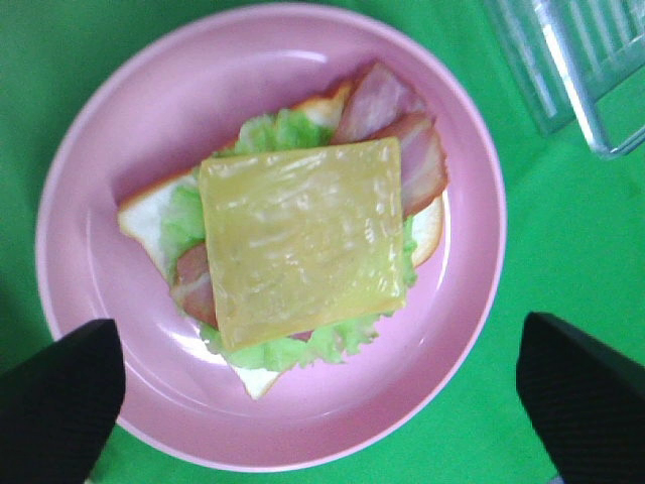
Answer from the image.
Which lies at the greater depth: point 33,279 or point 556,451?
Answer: Point 33,279.
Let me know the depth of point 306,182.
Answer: Around 0.210 m.
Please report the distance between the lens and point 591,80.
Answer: Around 0.271 m.
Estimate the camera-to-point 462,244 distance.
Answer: Around 0.258 m.
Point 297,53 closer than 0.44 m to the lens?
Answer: Yes.
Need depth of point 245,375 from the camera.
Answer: Around 0.236 m.
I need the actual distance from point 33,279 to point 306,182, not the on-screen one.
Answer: Around 0.131 m.
